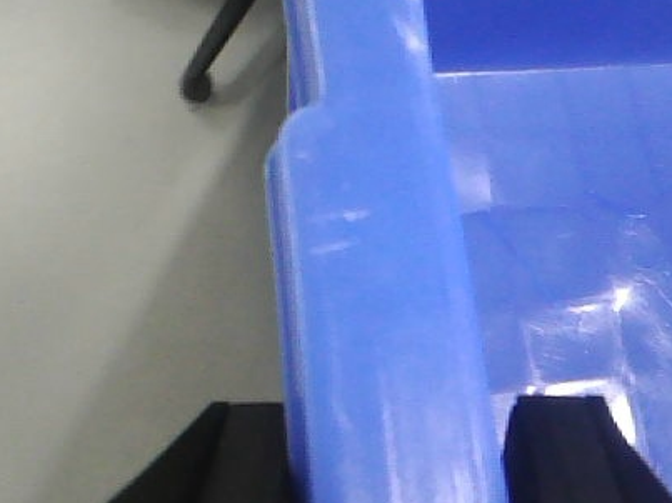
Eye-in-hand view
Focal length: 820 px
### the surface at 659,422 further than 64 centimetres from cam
nope

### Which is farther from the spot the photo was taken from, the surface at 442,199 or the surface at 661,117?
the surface at 661,117

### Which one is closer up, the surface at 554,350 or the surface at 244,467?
the surface at 244,467

